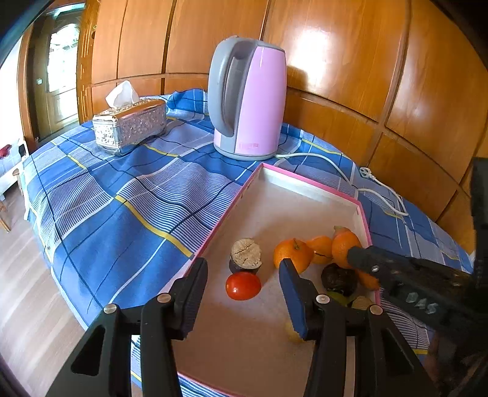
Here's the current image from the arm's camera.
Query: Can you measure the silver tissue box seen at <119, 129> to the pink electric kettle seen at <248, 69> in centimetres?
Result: 27.9 cm.
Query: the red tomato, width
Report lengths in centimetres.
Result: 3.1 cm.
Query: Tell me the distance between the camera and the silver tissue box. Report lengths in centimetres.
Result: 30.1 cm.
